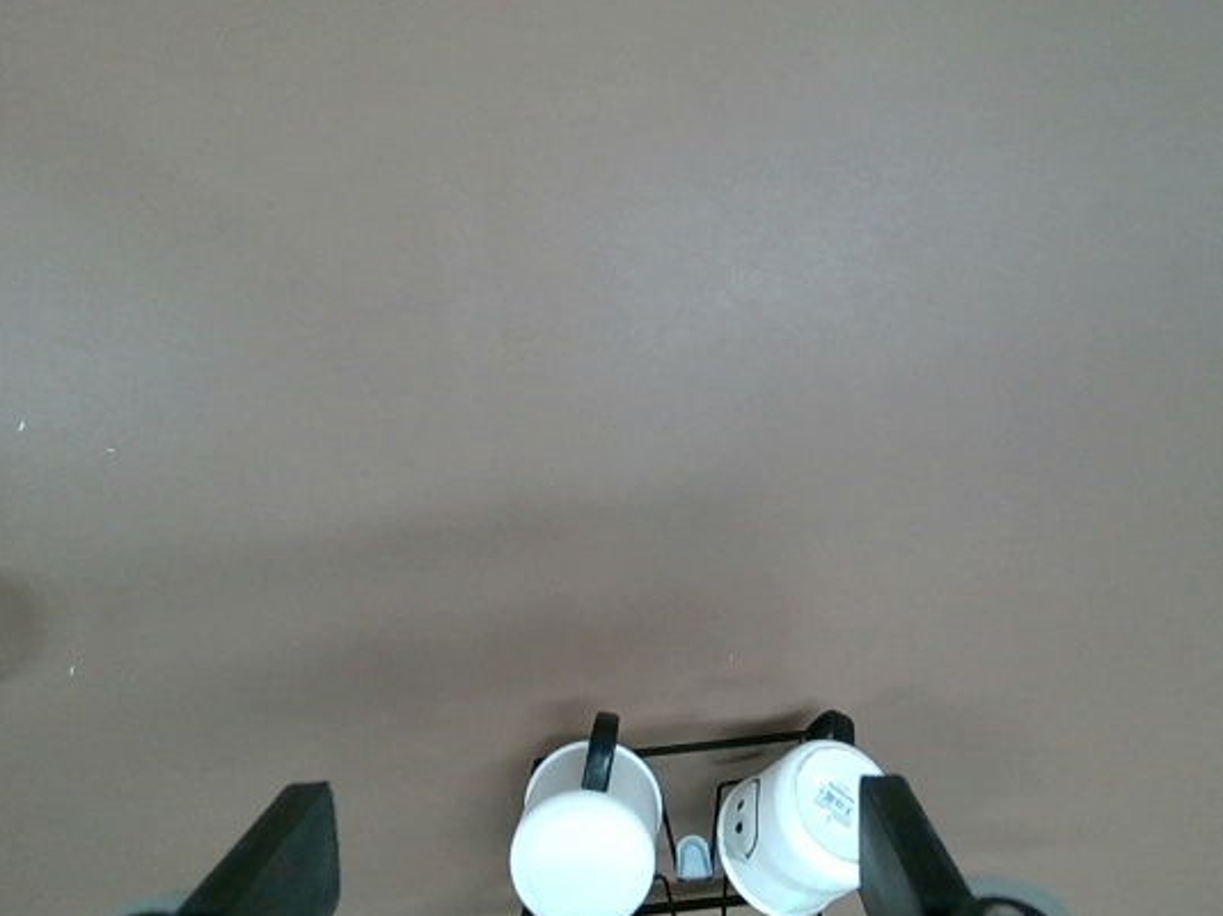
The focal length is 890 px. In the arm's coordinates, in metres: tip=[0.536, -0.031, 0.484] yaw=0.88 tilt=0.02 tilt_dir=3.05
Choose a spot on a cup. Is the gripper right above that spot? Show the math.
Cup: at (585, 850)
Where the gripper would land: (644, 486)
Gap right in the image ≈ -0.034 m
Gap up in the image ≈ -0.196 m
Image right, in the arm's axes = (cos(yaw), sin(yaw)) = (cos(0.88), sin(0.88)) = (0.637, 0.771)
Image up, in the arm's axes = (-sin(yaw), cos(yaw)) = (-0.771, 0.637)
Move = gap right × image right + gap up × image up = -0.034 × (0.637, 0.771) + (-0.196) × (-0.771, 0.637) = (0.129, -0.151) m
New position = tip + move = (0.536, -0.031) + (0.129, -0.151) = (0.665, -0.182) m
Length of the move = √(0.129² + (-0.151)²) = 0.199 m
Lined up (within 0.02 m)? 0.199 ≥ 0.02, so no
